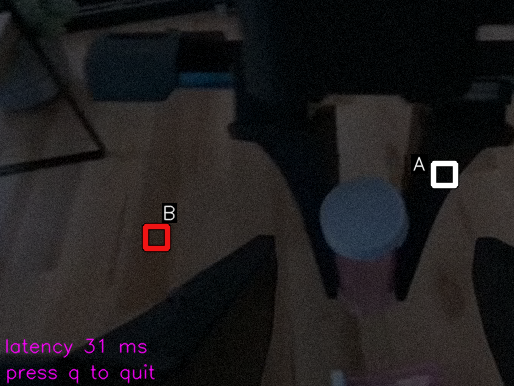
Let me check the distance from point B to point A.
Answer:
Around 0.293 m
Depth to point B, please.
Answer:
Around 0.409 m
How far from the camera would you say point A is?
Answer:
Around 0.154 m
